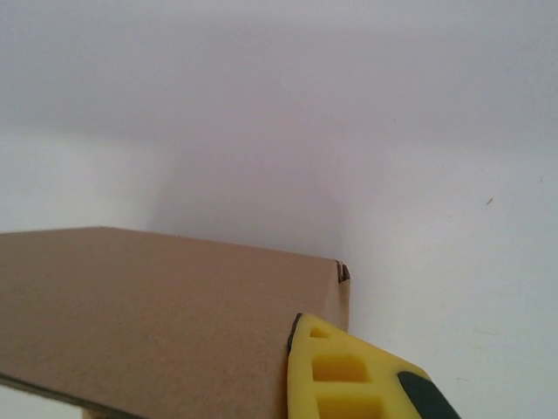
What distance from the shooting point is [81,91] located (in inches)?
10.70

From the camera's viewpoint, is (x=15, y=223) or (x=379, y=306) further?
(x=15, y=223)

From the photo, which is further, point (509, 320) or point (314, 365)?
point (509, 320)

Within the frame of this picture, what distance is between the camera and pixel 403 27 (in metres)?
0.247

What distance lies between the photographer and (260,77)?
0.838ft

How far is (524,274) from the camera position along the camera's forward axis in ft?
0.724

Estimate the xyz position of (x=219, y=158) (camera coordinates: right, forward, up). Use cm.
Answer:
(-4.6, 25.2, 3.7)

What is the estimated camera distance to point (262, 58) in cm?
25.7

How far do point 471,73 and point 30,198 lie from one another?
13.58 inches

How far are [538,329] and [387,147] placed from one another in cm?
15.3

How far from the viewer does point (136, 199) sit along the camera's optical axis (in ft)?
0.842

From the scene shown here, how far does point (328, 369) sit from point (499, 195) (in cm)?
21.1

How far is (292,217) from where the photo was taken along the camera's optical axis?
242mm

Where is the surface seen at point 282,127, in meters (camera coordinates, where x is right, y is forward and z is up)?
(0.001, 0.249, 0.060)

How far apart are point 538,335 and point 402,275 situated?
9.2cm

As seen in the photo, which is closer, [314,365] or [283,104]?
[314,365]

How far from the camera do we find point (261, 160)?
0.249 metres
